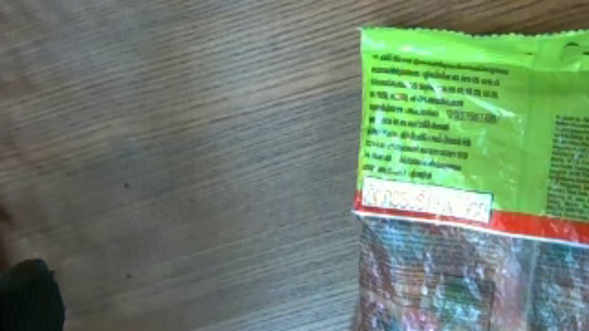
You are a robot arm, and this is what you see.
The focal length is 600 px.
**Question:** Is the gripper lined up with the green snack bag at column 544, row 136 to within 40 mm? Answer yes or no.
**Answer:** No

**Question:** How far away from the viewer does the green snack bag at column 544, row 136 sit?
**Answer:** Estimated at 220 mm.

